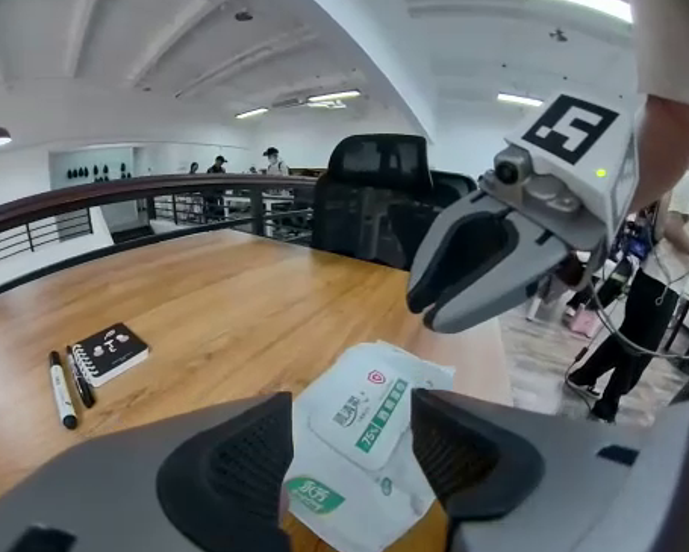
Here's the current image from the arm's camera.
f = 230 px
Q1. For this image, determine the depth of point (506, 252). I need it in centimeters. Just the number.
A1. 12.7

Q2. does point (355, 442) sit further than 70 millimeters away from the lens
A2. yes

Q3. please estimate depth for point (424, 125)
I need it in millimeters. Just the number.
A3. 3514

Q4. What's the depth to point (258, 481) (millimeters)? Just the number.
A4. 60

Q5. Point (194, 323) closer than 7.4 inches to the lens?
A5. no

